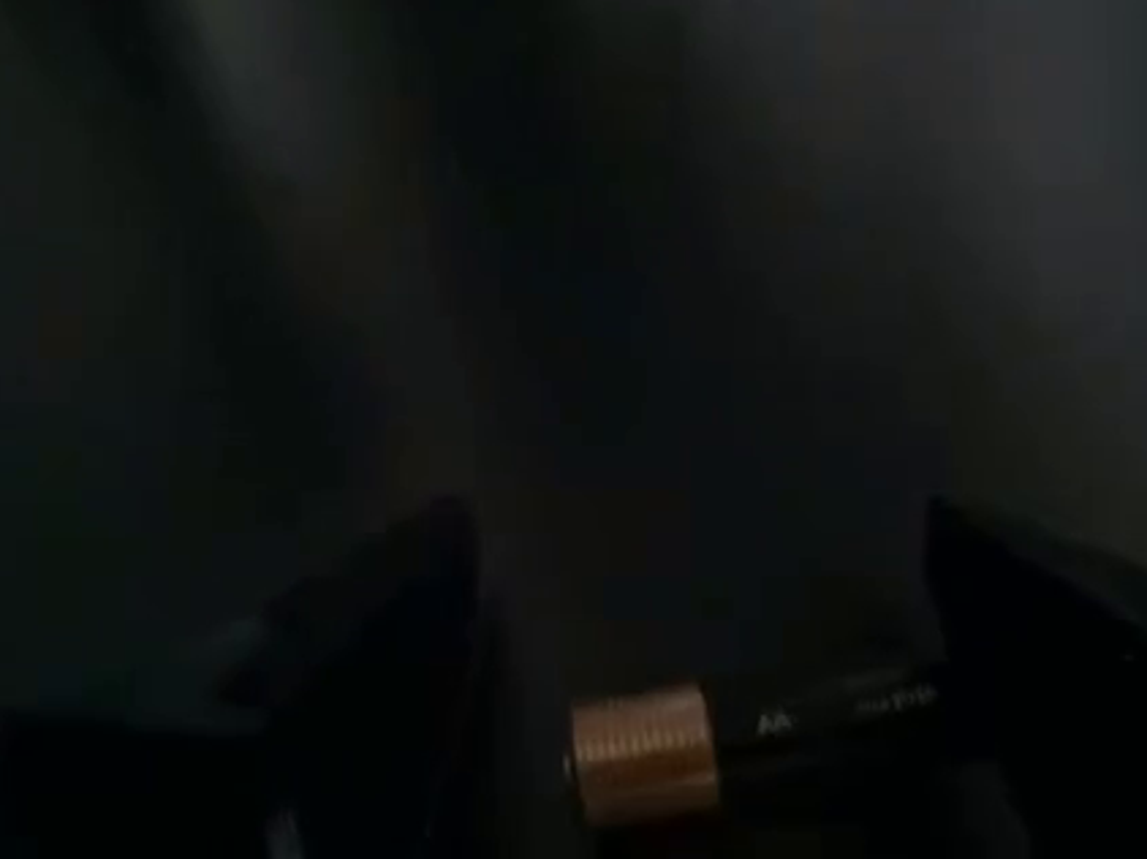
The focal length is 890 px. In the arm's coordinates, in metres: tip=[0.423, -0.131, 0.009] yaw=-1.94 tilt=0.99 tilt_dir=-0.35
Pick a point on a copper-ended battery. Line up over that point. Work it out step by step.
Copper-ended battery: pixel (754, 738)
Going straight down, the gripper lands at: (688, 583)
Offset right in the picture: about 0.007 m
Offset up in the picture: about -0.023 m
Picture right, in the arm's axes = (cos(yaw), sin(yaw)) = (cos(-1.94), sin(-1.94)) = (-0.361, -0.933)
Picture up, in the arm's axes = (-sin(yaw), cos(yaw)) = (0.933, -0.361)
Move = offset right * picture right + offset up * picture up = 0.007 * (-0.361, -0.933) + (-0.023) * (0.933, -0.361) = (-0.024, 0.002) m
Target = tip + move = (0.423, -0.131) + (-0.024, 0.002) = (0.399, -0.129) m
Length of the move = sqrt((-0.024)^2 + 0.002^2) = 0.024 m
Lined up already (within 0.02 m)? 0.024 >= 0.02, so no
